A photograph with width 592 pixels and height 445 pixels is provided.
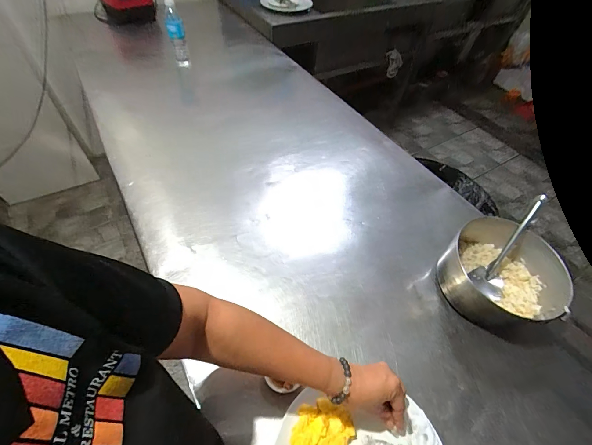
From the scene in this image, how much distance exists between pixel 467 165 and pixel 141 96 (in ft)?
7.249

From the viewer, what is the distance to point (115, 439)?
0.174 meters

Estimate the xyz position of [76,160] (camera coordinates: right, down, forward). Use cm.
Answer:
(-122.0, -34.2, 162.4)

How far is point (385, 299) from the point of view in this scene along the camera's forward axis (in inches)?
24.61

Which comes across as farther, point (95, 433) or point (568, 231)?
point (568, 231)

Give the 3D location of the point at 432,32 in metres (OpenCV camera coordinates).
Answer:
(0.939, -1.304, 2.009)

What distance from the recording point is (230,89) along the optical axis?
1.110 metres

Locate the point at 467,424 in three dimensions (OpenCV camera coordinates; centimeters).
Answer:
(28.7, 33.8, 49.1)

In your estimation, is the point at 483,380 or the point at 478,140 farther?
the point at 478,140

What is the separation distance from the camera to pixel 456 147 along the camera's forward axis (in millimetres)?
2334

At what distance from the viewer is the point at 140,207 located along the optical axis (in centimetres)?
71.2

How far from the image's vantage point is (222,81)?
3.585 feet

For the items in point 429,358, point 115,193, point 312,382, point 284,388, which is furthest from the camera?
point 115,193

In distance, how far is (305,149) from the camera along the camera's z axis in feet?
2.908

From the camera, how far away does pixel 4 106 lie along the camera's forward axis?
125.3cm

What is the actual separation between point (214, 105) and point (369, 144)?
2.062 ft

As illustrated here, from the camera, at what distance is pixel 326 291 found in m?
0.619

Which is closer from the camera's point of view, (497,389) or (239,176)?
(497,389)

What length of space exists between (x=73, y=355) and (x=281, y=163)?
0.716 m

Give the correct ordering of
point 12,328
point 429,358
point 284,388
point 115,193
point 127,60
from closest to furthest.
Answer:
1. point 12,328
2. point 284,388
3. point 429,358
4. point 127,60
5. point 115,193

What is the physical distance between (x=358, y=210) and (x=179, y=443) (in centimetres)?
64.7

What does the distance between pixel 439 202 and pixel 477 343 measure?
36.6cm

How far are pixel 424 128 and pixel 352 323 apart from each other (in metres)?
2.393
